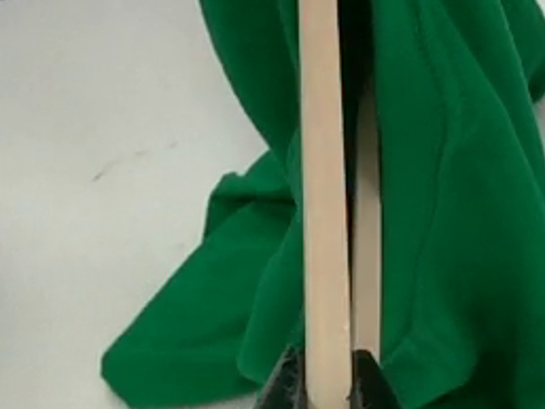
Which is farther from the spot the photo was taken from, the surface at (145, 51) or the surface at (384, 390)? Answer in a sentence. Comparing the surface at (384, 390) and the surface at (145, 51), the more distant object is the surface at (145, 51).
Is the surface at (32, 189) more than 40 centimeters from where the picture was taken? Return a boolean. true
What is the true 3D distance from the surface at (32, 189) to the surface at (384, 390), in centimeters? Answer in a sentence. Measured point to point, the surface at (32, 189) and the surface at (384, 390) are 51.2 centimeters apart.
Which is the far one, the surface at (172, 138) or the surface at (242, 297)? Answer in a sentence. Of the surface at (172, 138) and the surface at (242, 297), the one farther from the camera is the surface at (172, 138).
Camera distance of the surface at (77, 121), in centimeters? Answer in a sentence. In this image, the depth of the surface at (77, 121) is roughly 63.3 centimeters.
Is the surface at (306, 60) in excess of 6 centimeters from the lens? Return a boolean. true
